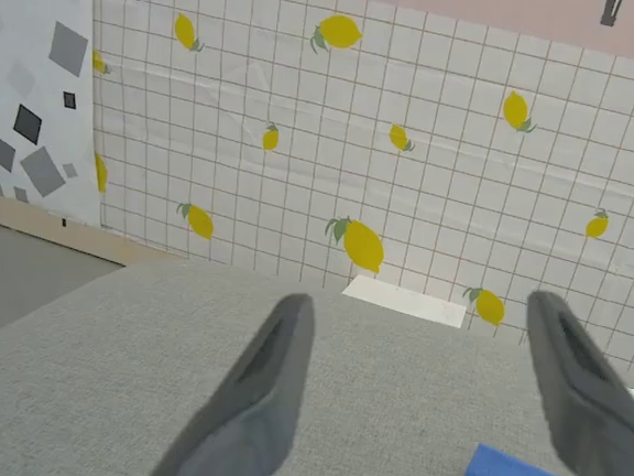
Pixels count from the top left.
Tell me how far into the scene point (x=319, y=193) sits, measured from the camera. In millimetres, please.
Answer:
1040 mm
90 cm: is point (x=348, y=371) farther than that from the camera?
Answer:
no
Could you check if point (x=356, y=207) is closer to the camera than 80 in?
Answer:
yes
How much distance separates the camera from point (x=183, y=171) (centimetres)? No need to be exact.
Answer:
114 cm
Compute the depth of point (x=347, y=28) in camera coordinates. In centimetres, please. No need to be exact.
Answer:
93 cm
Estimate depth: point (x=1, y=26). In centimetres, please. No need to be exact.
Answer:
118 cm
